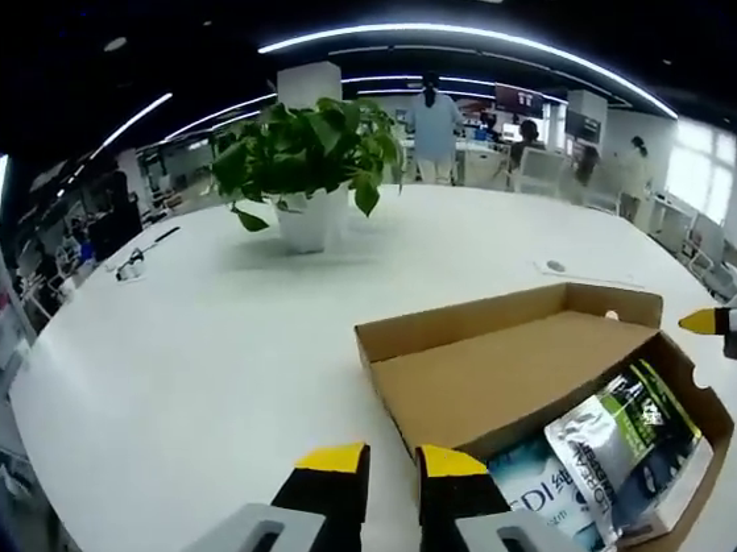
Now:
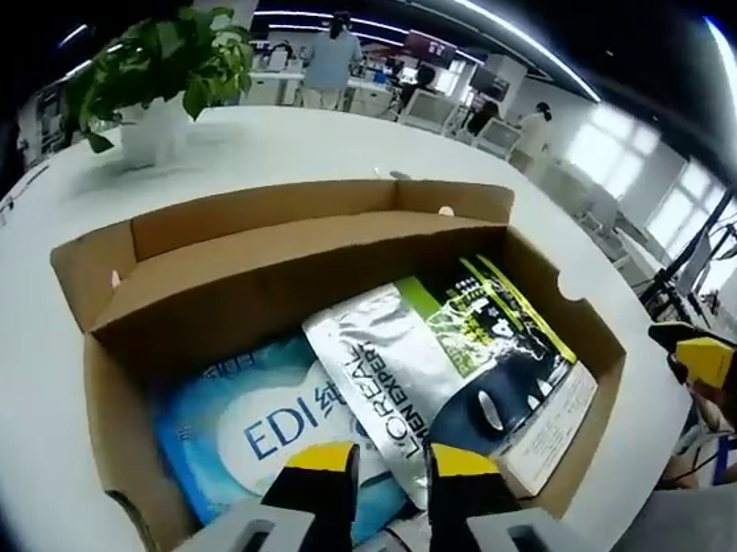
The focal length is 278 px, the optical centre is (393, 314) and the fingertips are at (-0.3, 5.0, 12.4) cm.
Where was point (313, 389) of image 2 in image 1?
[550, 475]
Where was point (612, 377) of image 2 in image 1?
[723, 445]
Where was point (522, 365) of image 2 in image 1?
[669, 445]
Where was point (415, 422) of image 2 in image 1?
[609, 490]
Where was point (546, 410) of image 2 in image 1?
[681, 475]
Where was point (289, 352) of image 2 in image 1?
[534, 451]
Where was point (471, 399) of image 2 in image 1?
[640, 473]
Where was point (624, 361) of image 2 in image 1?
[732, 432]
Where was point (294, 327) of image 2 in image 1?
[538, 432]
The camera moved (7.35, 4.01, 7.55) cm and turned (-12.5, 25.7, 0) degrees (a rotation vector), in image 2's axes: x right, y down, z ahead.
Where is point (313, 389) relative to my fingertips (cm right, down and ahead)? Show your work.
Match in image 1: (550, 475)
Lens distortion: too large to triangulate
Estimated depth ≈ 13.5 cm
Right of the camera ≈ -4.1 cm
Down from the camera ≈ 3.8 cm
From the fingertips = (right, down, depth) - fingertips = (-4.1, 3.8, 13.5) - (-0.3, 5.0, 12.4) = (-3.8, -1.2, 1.1) cm
Would closing now pinch that exact spot? maybe
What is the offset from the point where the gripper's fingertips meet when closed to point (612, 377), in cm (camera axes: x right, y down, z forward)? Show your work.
Match in image 1: (723, 445)
Lens distortion: too large to triangulate
Estimated depth ≈ 15.7 cm
Right of the camera ≈ 16.5 cm
Down from the camera ≈ 4.7 cm
From the fingertips = (right, down, depth) - fingertips = (16.5, 4.7, 15.7) - (-0.3, 5.0, 12.4) = (16.8, -0.3, 3.3) cm
Would closing now pinch that exact spot? no
